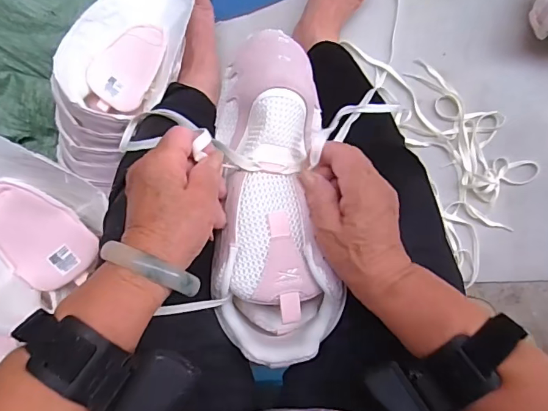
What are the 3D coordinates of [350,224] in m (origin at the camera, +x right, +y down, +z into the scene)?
(0.053, 0.013, 0.312)

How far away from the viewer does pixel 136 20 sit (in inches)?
23.92

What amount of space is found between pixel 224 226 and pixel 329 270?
8.6cm

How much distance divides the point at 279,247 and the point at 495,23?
24.40 inches

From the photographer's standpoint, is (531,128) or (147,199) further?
(531,128)

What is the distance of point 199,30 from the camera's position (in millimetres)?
663

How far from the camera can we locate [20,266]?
1.510ft

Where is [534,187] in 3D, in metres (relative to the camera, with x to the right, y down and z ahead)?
(0.432, -0.030, 0.748)

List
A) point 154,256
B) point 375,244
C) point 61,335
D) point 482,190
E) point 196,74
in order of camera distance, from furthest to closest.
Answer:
point 482,190
point 196,74
point 375,244
point 154,256
point 61,335

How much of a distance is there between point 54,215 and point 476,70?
668 millimetres

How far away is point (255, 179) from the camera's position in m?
0.35

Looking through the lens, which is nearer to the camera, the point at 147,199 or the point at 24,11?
the point at 147,199

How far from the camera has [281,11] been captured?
73.1 cm

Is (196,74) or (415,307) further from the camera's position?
(196,74)

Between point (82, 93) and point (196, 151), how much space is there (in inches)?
13.83

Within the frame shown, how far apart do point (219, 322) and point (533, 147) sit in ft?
2.07

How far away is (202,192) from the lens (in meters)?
0.30

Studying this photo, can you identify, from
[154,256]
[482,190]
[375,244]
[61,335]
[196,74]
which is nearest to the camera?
[61,335]

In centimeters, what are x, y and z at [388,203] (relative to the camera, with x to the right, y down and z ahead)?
(8.2, -0.2, 32.3)

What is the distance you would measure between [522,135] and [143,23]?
617mm

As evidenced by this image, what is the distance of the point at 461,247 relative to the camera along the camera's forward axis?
28.72 inches

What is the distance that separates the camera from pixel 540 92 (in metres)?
0.75

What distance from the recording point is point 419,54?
734 mm
